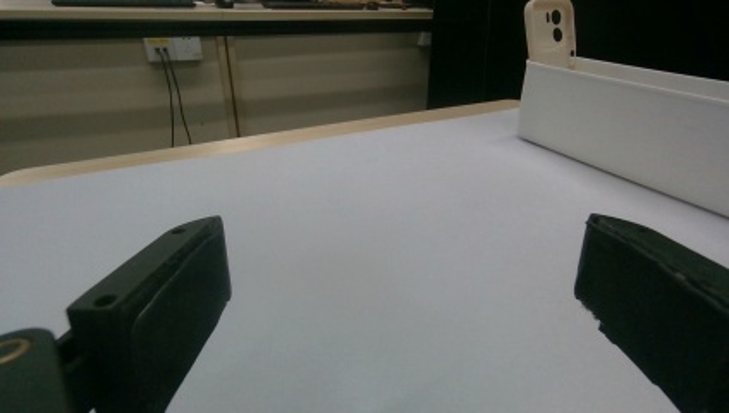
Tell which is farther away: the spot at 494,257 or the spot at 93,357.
The spot at 494,257.

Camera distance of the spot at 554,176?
Approximately 15.3 inches.

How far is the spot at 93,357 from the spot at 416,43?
Approximately 75.3 inches.

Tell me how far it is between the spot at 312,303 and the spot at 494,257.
Approximately 5.3 inches.

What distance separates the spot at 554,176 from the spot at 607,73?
Approximately 6.7 inches.

